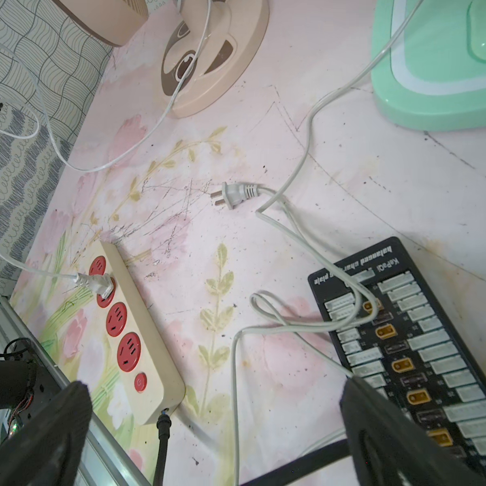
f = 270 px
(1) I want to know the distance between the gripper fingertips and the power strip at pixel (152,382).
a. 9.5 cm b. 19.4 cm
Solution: b. 19.4 cm
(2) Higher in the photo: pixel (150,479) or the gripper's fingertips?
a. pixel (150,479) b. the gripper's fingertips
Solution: b. the gripper's fingertips
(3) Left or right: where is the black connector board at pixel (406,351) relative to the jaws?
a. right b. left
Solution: a. right
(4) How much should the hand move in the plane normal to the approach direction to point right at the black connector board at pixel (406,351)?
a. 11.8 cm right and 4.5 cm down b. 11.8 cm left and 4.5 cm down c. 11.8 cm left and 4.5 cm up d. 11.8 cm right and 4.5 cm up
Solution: a. 11.8 cm right and 4.5 cm down
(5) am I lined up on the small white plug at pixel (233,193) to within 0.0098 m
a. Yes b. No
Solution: b. No
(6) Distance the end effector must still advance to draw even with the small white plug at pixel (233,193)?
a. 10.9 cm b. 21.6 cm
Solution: b. 21.6 cm
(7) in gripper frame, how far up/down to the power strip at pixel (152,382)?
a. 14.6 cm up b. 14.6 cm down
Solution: b. 14.6 cm down
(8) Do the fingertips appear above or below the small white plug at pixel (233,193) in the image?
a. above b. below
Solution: b. below
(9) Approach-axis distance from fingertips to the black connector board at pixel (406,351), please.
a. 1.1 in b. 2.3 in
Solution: b. 2.3 in
